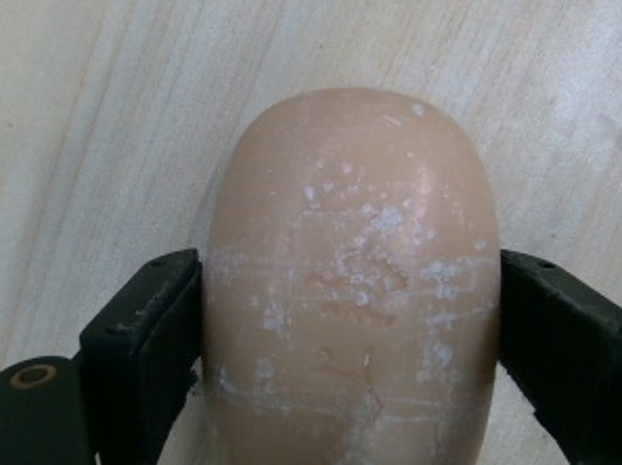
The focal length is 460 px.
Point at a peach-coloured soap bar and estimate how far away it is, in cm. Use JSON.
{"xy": [352, 264], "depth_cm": 7.0}
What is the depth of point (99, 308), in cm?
10.9
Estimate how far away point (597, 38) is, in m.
0.103
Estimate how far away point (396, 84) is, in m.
0.105
